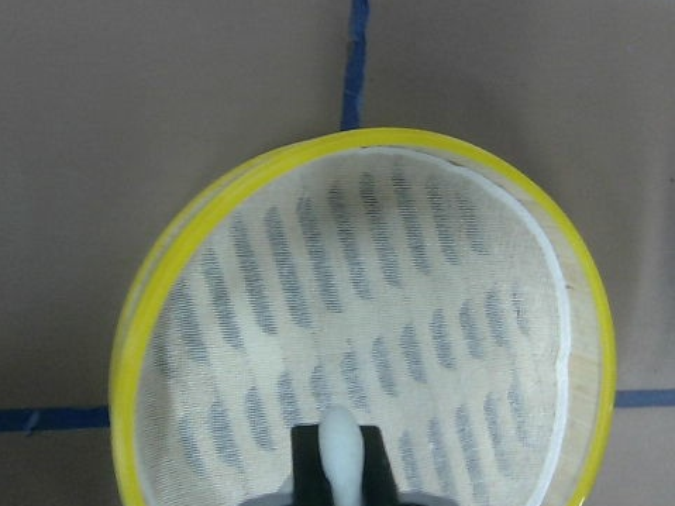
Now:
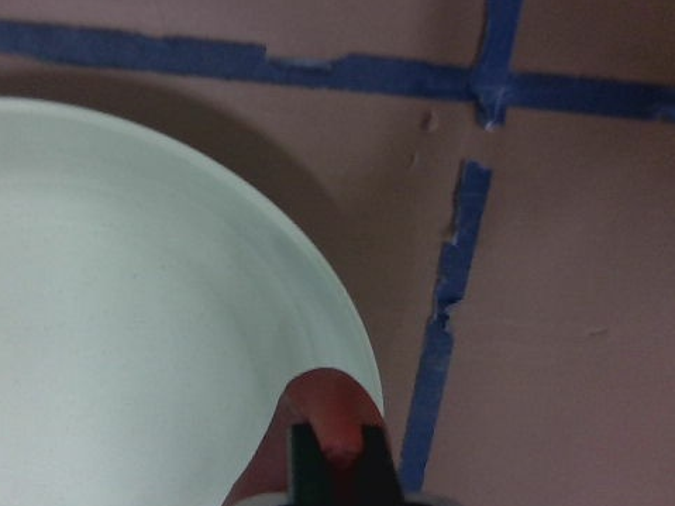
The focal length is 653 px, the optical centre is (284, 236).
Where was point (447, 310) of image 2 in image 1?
out of view
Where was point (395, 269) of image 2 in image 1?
out of view
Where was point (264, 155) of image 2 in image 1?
out of view
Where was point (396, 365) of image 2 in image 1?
out of view
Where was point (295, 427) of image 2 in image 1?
on the gripper
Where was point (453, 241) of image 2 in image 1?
out of view
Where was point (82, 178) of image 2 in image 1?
out of view
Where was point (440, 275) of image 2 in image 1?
out of view
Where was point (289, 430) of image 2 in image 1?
on the gripper
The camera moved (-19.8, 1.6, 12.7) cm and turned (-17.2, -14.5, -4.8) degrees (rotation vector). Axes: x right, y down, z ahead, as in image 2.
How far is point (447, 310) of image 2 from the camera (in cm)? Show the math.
Match in image 1: out of view, so can't triangulate
Depth ≈ 21.1 cm
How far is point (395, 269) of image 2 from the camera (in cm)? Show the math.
Match in image 1: out of view, so can't triangulate
Depth ≈ 20.6 cm
